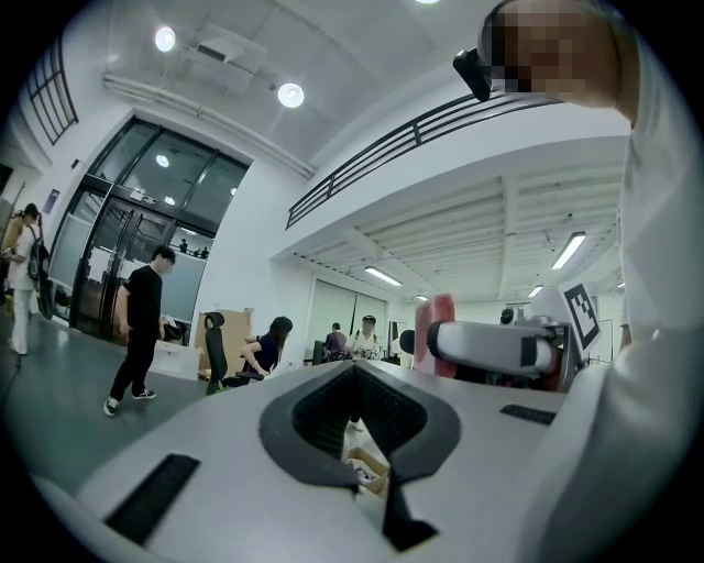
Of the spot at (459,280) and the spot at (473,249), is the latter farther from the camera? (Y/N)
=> N
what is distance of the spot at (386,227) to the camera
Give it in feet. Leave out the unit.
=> 7.4
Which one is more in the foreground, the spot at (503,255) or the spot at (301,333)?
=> spot at (503,255)
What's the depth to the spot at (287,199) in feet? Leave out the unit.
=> 12.4
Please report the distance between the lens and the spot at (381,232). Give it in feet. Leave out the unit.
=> 8.0
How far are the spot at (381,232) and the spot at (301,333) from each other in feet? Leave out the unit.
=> 9.6
